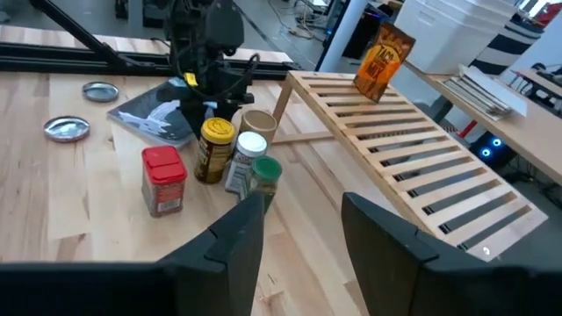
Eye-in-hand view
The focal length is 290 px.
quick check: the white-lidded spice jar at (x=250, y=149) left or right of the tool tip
Left.
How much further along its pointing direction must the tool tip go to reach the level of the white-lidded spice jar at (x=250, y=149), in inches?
Around 11.6 in.
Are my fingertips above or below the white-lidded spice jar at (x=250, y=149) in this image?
Below.
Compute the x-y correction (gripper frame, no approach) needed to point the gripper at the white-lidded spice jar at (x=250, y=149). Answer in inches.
Left 2.1 in, down 3.1 in.
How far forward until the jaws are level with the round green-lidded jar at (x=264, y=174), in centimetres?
Around 26.1 cm.
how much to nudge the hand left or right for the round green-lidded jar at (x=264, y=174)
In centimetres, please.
Left 3.2 cm.
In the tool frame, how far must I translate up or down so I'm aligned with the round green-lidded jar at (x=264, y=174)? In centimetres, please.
Down 10.2 cm.
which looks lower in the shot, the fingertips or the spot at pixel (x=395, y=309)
The spot at pixel (x=395, y=309).
